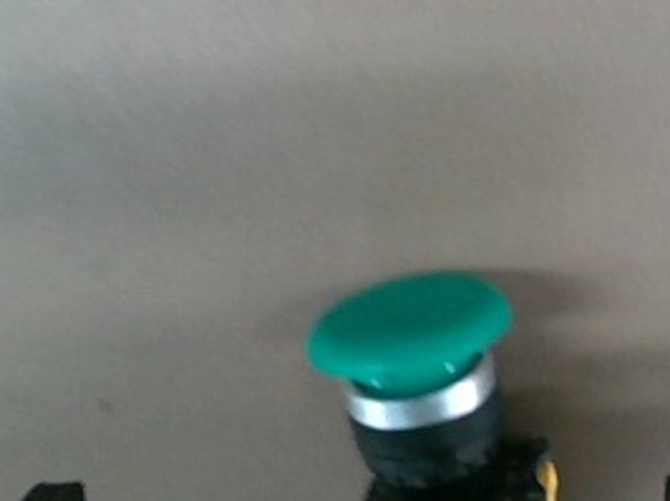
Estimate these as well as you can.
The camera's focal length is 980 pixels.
In reality, the green-capped button at pixel <404, 336> is 39 millimetres wide.
The green-capped button at pixel <404, 336> sits 183 millimetres from the camera.
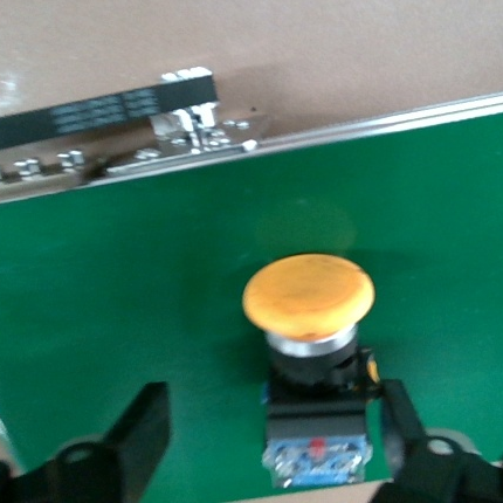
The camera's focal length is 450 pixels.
The orange-yellow-capped button sits 140 millimetres from the camera.
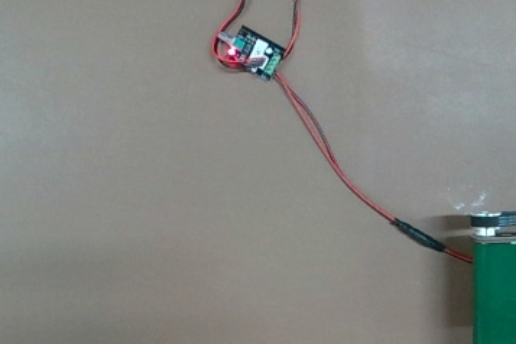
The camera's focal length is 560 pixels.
The small circuit board at pixel <262, 55> sits 543 millimetres from the camera.
